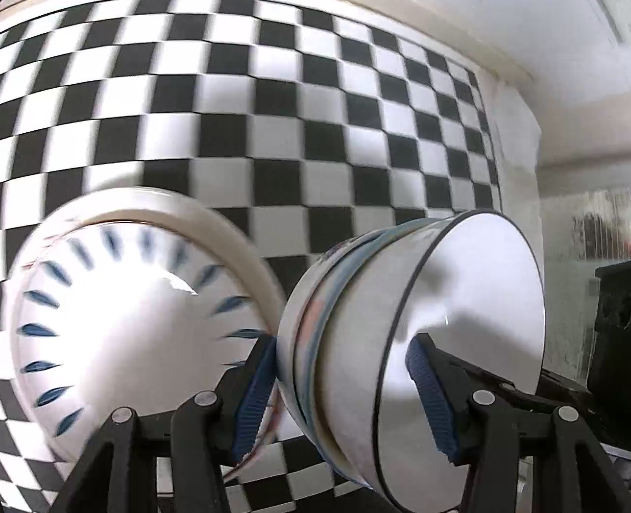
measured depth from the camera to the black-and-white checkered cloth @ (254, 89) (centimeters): 23
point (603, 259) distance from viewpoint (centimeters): 36
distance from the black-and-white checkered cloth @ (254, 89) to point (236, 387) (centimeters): 23
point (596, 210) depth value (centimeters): 37
